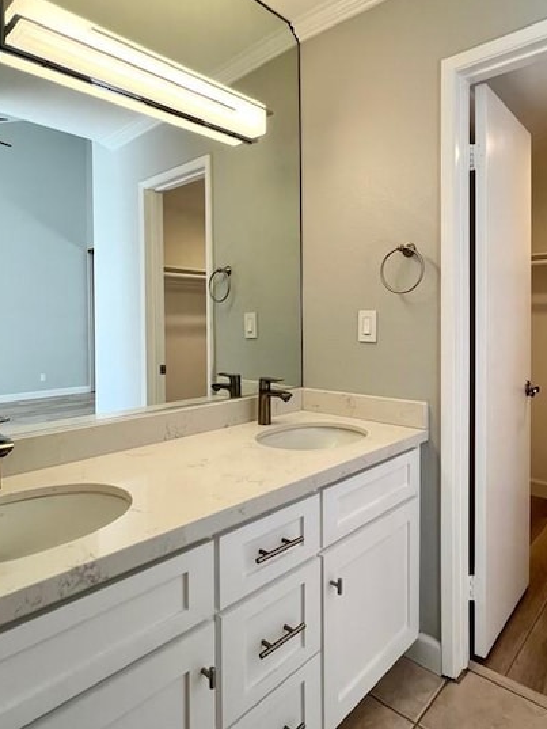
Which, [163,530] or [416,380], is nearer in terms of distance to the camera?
[163,530]

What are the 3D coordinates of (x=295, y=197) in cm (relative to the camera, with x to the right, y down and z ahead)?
(9, -71, 189)

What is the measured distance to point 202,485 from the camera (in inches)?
42.2

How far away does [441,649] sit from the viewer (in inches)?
63.5

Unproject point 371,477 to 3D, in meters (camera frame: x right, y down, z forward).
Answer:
(0.28, 0.32, 1.34)

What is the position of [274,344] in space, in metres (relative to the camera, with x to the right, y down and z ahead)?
(0.01, -0.09, 1.90)

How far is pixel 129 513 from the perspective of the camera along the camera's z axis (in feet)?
3.01

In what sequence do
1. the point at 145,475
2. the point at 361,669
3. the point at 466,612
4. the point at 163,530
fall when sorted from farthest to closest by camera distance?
the point at 466,612 → the point at 361,669 → the point at 145,475 → the point at 163,530

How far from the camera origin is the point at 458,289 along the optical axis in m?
1.47

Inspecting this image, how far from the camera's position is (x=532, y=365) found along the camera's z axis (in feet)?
10.2

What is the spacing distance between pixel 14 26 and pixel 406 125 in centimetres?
118

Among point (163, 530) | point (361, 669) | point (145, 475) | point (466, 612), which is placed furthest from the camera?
point (466, 612)

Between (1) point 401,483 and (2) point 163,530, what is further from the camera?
(1) point 401,483

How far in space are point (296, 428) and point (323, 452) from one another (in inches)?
15.1

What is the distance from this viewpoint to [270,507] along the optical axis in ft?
3.36

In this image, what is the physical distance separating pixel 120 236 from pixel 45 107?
40cm

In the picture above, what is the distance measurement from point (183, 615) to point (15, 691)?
28cm

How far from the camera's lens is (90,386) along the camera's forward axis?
1.37m

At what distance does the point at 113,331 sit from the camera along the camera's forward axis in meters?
1.45

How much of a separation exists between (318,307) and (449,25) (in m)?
1.05

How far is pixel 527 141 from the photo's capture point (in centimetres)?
185

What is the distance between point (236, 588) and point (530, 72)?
192cm
